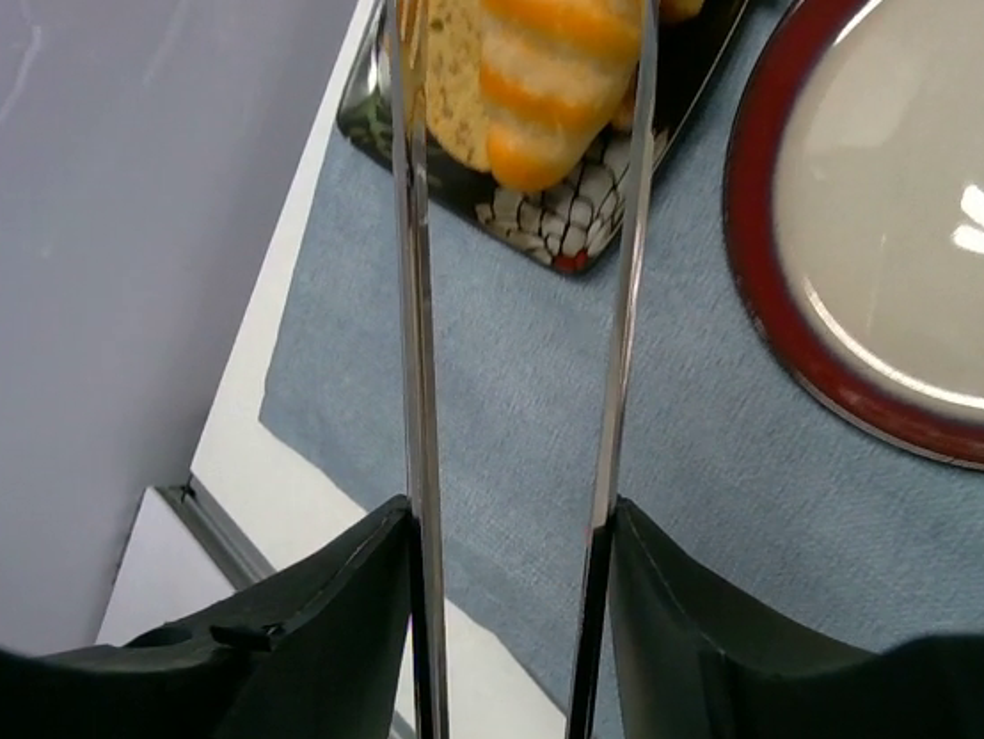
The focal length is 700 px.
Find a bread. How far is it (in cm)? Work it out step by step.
Location: (560, 57)
Edge pixels: (484, 95), (622, 95)
Apparent span = 622 - 484 = 138 px
Actual span: about 5.2 cm
Distance from the camera = focal length * actual span / apparent span = 700 * 5.2 / 138 = 26.4 cm
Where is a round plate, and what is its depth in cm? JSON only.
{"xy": [919, 176], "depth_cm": 24.0}
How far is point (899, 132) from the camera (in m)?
0.243
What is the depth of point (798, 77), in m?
0.257
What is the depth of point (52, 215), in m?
0.386
